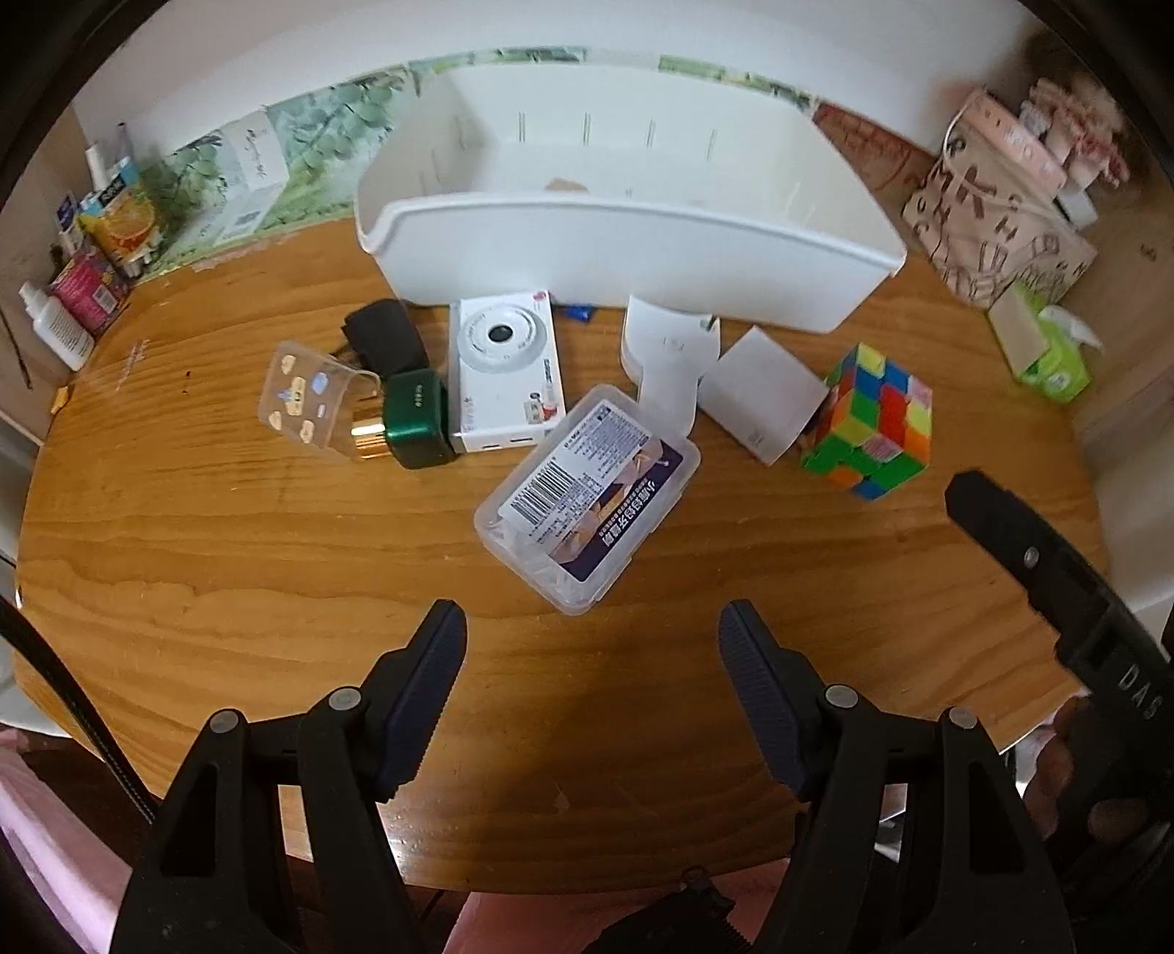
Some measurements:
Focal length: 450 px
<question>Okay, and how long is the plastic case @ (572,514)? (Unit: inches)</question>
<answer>3.5 inches.</answer>
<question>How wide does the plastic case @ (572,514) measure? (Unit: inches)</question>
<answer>2.2 inches.</answer>
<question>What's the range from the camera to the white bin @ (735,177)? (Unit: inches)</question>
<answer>13.0 inches.</answer>
